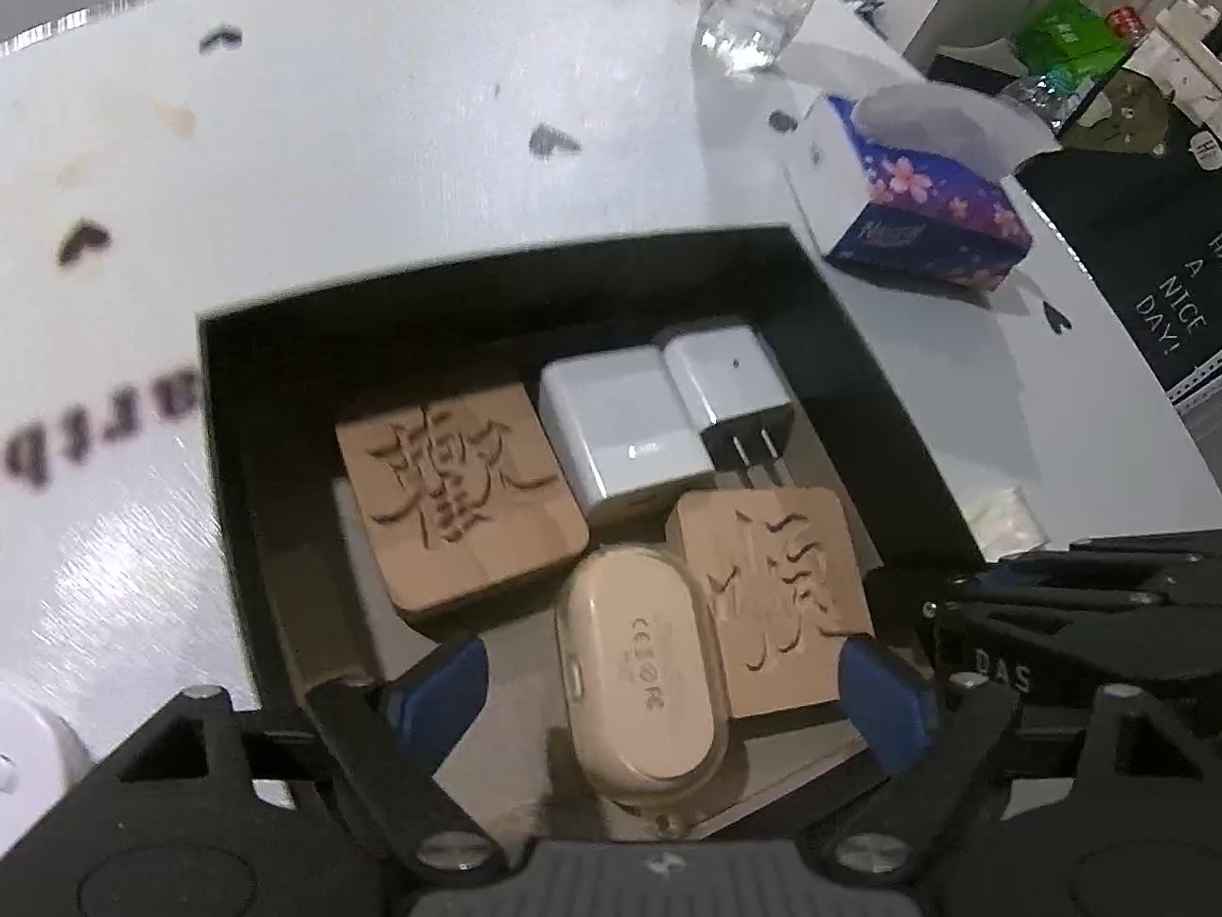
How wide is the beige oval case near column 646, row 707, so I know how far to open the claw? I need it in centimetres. Around 4.3 centimetres.
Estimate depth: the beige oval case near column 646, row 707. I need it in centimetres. Around 18.0 centimetres.
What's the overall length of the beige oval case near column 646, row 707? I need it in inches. Around 2.9 inches.
